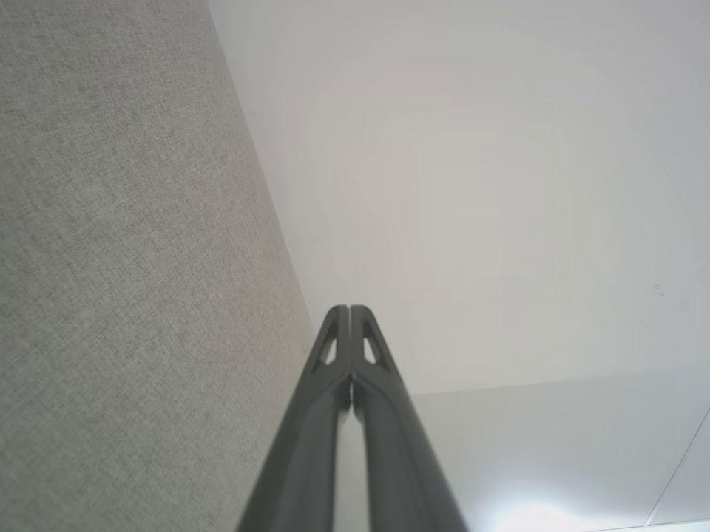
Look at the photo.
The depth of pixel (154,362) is 200 millimeters.
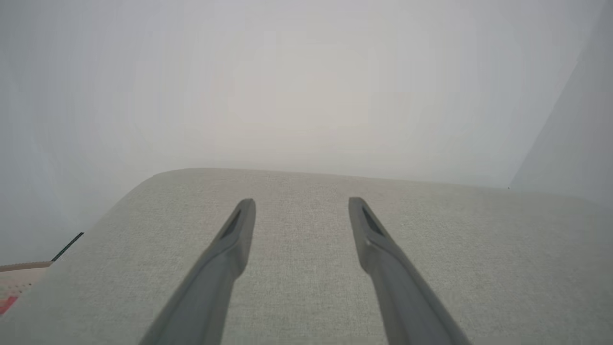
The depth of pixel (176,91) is 534 millimeters.
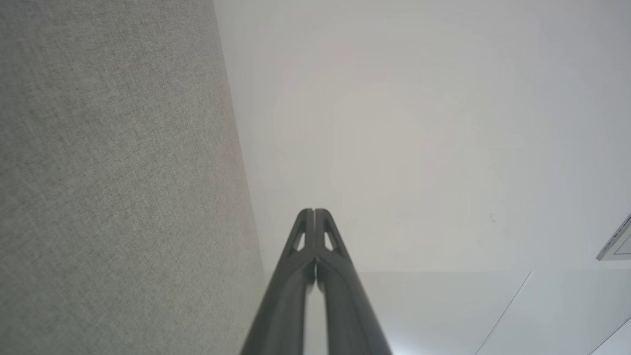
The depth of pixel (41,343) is 124 millimeters.
